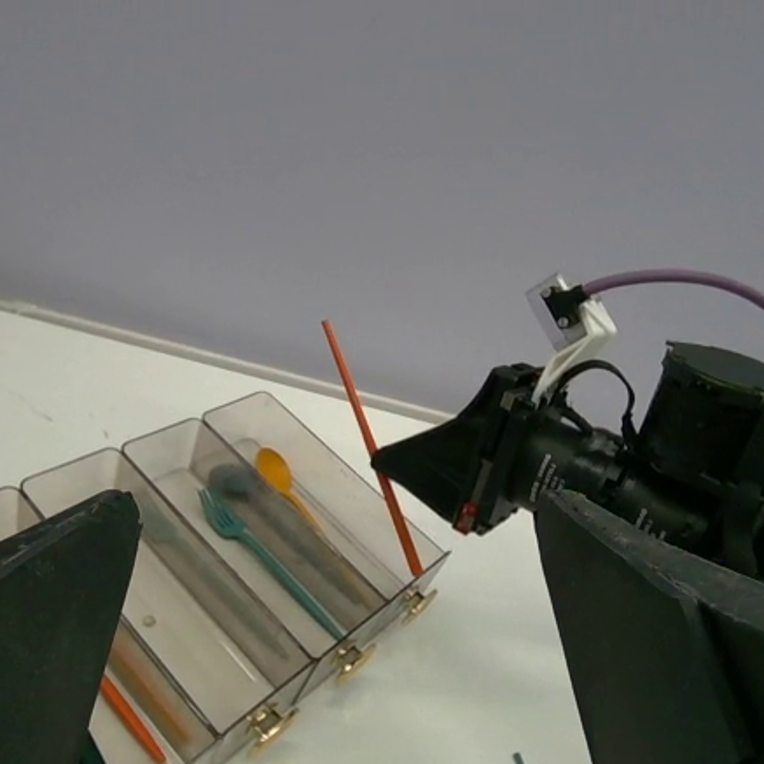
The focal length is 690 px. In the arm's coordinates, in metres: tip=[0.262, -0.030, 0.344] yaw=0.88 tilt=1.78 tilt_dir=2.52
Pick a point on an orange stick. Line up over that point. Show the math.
Orange stick: at (114, 700)
Going straight down, the gripper lands: below the picture
Error right in the picture ≈ -0.047 m
Error up in the picture ≈ 0.125 m
Picture right, in the arm's axes = (cos(yaw), sin(yaw)) = (cos(0.88), sin(0.88)) = (0.637, 0.771)
Picture up, in the arm's axes = (-sin(yaw), cos(yaw)) = (-0.771, 0.637)
Move = error right × picture right + error up × picture up = -0.047 × (0.637, 0.771) + 0.125 × (-0.771, 0.637) = (-0.126, 0.043) m
New position = tip + move = (0.262, -0.030) + (-0.126, 0.043) = (0.136, 0.013) m
Length of the move = √((-0.126)² + 0.043²) = 0.133 m
Lined up to begin with (within 0.02 m)? 0.133 ≥ 0.02, so no
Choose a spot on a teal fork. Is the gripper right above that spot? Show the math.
Teal fork: at (222, 516)
Going straight down, the gripper lands: below the picture
Error right in the picture ≈ -0.005 m
Error up in the picture ≈ 0.295 m
Picture right, in the arm's axes = (cos(yaw), sin(yaw)) = (cos(0.88), sin(0.88)) = (0.637, 0.771)
Picture up, in the arm's axes = (-sin(yaw), cos(yaw)) = (-0.771, 0.637)
Move = error right × picture right + error up × picture up = -0.005 × (0.637, 0.771) + 0.295 × (-0.771, 0.637) = (-0.231, 0.184) m
New position = tip + move = (0.262, -0.030) + (-0.231, 0.184) = (0.031, 0.154) m
Length of the move = √((-0.231)² + 0.184²) = 0.295 m
Lined up (within 0.02 m)? 0.295 ≥ 0.02, so no
